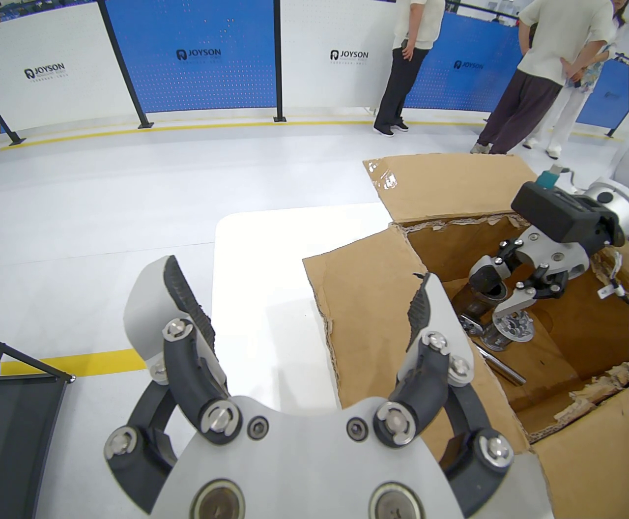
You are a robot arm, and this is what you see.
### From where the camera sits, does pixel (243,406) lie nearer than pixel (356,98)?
yes

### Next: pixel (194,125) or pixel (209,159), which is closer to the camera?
pixel (209,159)

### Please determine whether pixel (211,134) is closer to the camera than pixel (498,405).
no

